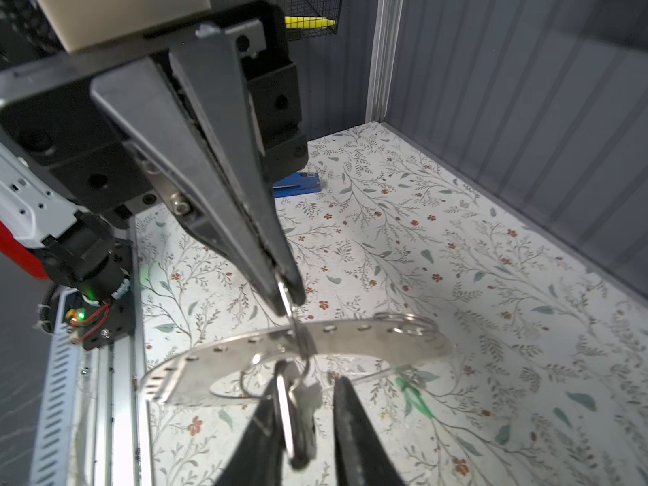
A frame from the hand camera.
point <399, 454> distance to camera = 0.326 meters
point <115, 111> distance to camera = 0.074 meters
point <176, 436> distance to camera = 0.332 meters
